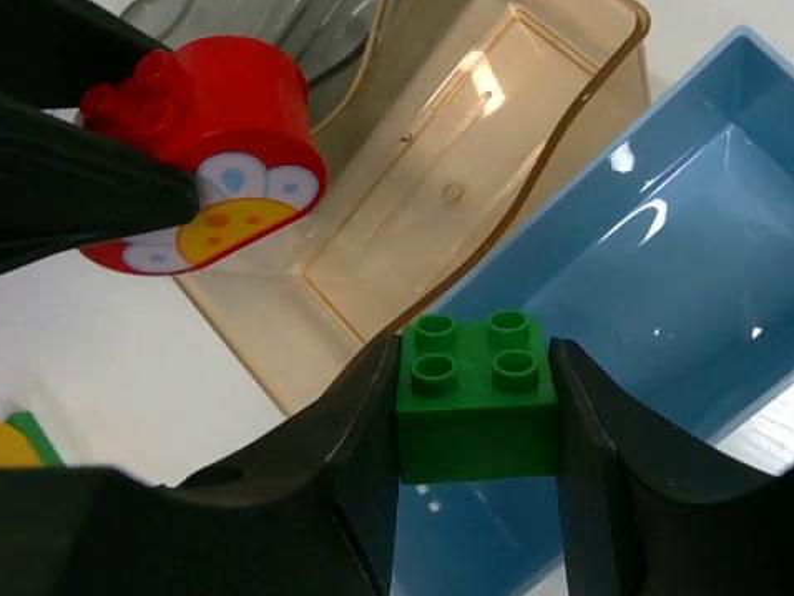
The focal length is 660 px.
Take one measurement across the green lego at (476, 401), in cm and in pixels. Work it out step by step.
Physical span ~ 3.4 cm
Edge pixels: (471, 321), (481, 480)
Span in the image = sqrt((481 - 471)**2 + (480 - 321)**2) = 159 px
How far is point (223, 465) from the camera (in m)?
0.08
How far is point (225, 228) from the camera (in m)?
0.16
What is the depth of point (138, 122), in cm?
14.3
